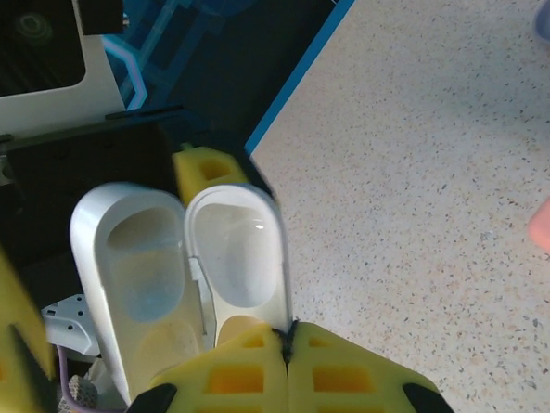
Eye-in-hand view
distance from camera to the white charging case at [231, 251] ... 8.2cm.
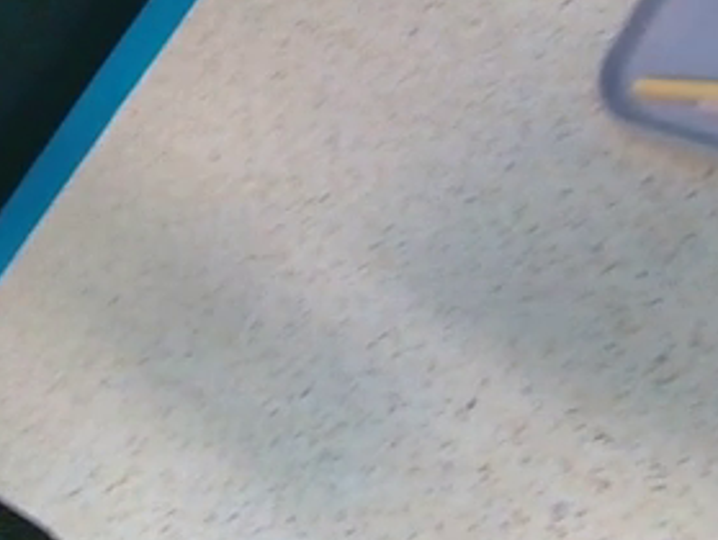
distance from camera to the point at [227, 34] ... 67.9cm.
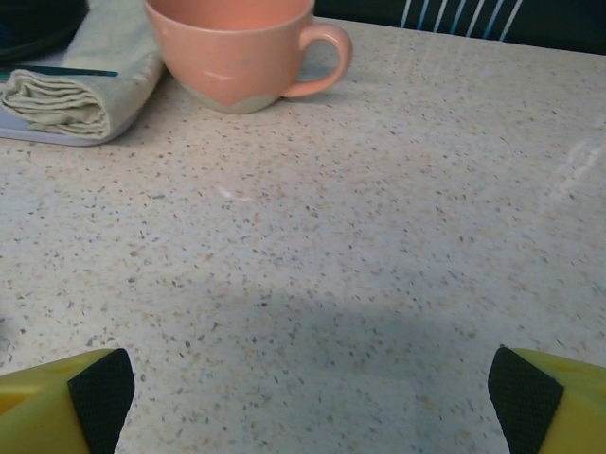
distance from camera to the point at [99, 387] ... 8.1cm.
